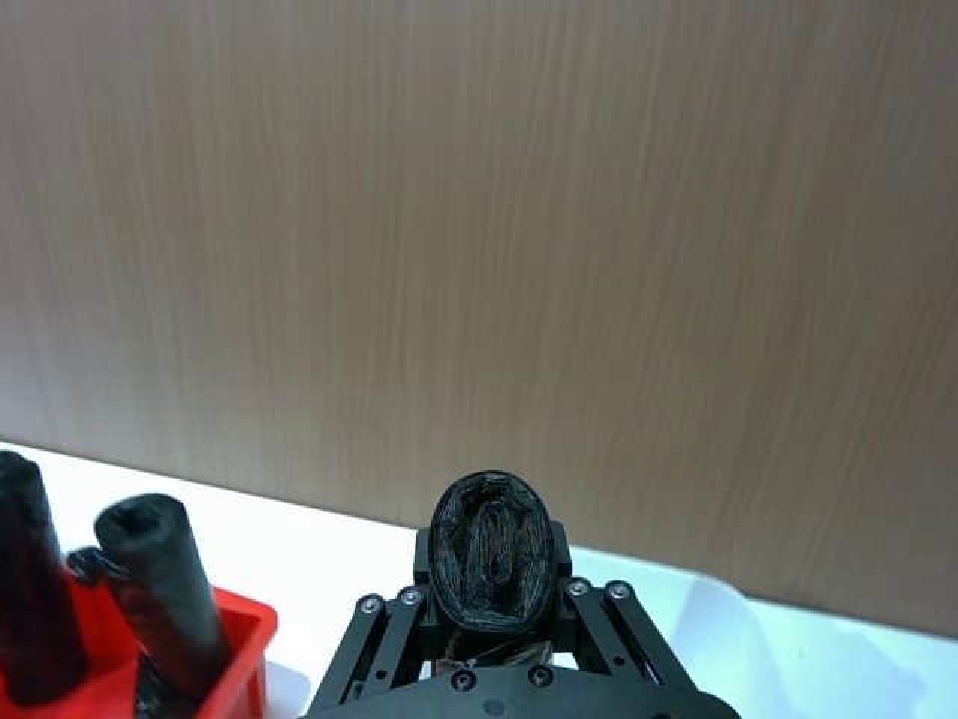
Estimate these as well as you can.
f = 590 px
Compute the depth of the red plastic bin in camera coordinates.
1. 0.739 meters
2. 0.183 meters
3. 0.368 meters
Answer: 3.
